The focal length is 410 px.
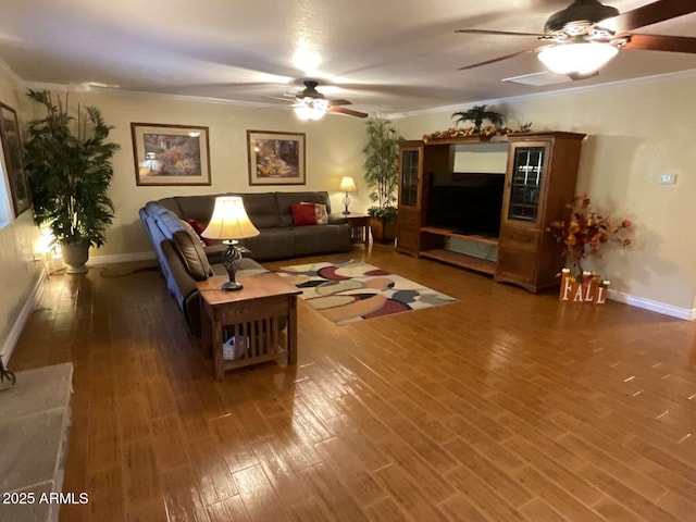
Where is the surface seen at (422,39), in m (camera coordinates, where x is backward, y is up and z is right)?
(-2.93, 1.57, 0.53)

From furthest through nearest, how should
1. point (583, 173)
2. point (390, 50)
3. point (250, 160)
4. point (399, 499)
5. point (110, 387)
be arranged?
point (250, 160) > point (583, 173) > point (390, 50) > point (110, 387) > point (399, 499)

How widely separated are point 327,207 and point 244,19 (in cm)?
441

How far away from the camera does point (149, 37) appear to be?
295 cm

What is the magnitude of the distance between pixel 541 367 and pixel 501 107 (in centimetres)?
392

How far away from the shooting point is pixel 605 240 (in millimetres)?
4445

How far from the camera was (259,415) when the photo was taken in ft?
7.81

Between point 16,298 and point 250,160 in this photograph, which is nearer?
point 16,298

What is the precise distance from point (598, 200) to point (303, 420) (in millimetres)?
4099

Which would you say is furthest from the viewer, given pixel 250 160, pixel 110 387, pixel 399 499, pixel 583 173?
pixel 250 160

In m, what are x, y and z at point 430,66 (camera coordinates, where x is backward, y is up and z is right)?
(-3.73, 1.76, 0.74)

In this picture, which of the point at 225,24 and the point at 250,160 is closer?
the point at 225,24

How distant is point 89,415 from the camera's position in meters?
2.34

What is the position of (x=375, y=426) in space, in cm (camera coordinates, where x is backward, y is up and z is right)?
(-229, -92, 15)

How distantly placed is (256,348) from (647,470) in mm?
2332

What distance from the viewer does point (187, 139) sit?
6.01 meters

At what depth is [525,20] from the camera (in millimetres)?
2533

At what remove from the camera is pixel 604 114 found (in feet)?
14.6

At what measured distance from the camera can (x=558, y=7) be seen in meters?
2.30

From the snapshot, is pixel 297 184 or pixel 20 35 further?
pixel 297 184

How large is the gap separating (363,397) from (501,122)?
448 centimetres

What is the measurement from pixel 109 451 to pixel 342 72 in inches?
141

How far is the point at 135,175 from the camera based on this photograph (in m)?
5.77
